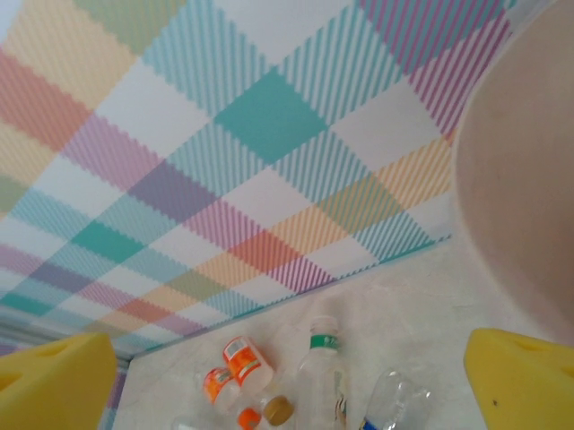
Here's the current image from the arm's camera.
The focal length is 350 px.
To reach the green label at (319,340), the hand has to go right.
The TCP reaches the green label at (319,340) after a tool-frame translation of 1.9 inches to the right, 12.0 inches down and 11.8 inches forward.
